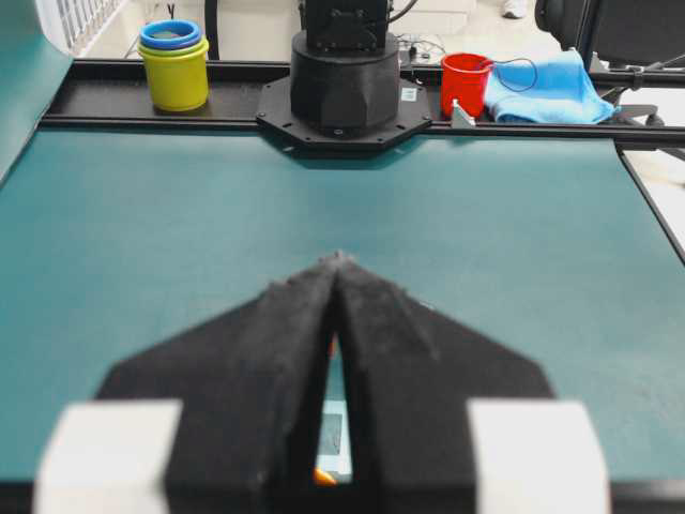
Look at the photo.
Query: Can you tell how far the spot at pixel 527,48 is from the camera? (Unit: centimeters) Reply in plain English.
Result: The depth of the spot at pixel 527,48 is 277.7 centimeters.
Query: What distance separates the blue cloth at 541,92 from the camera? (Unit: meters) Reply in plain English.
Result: Relative to the camera, the blue cloth at 541,92 sits at a depth of 0.924 meters.
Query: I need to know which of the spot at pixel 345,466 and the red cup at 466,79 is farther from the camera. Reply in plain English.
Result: Seen from the camera, of the spot at pixel 345,466 and the red cup at 466,79 the further one is the red cup at 466,79.
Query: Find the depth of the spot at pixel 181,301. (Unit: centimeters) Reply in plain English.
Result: The spot at pixel 181,301 sits 56.3 centimeters from the camera.
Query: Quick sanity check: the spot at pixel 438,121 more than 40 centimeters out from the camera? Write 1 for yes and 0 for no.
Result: 1
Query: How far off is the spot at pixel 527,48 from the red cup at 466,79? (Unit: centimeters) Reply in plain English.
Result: The distance from the red cup at 466,79 to the spot at pixel 527,48 is 211.4 centimeters.
